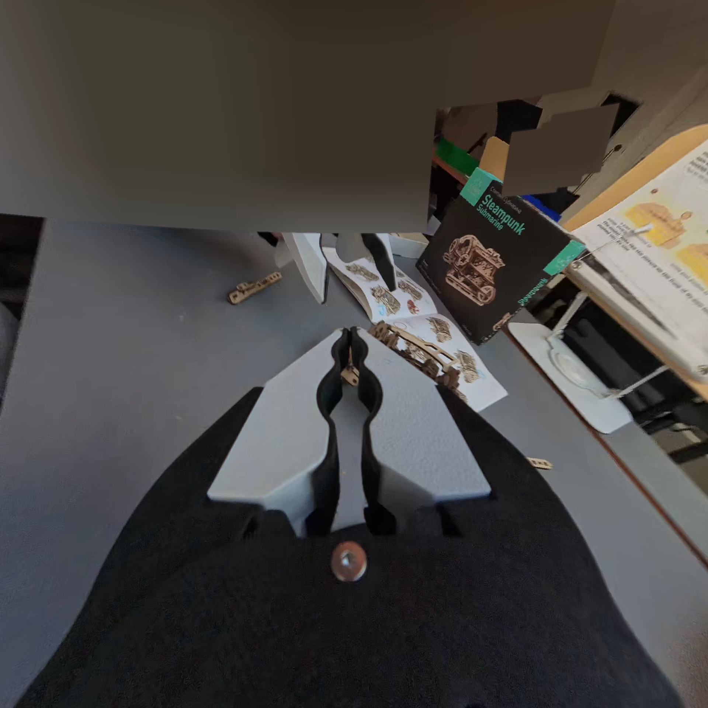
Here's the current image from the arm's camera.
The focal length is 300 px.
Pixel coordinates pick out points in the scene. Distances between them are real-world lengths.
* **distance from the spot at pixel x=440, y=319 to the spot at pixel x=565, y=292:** 61 inches.
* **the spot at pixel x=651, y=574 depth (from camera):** 11 inches.
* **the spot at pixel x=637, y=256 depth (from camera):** 16 inches.
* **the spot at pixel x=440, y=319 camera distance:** 17 inches.
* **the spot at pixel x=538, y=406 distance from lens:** 16 inches.
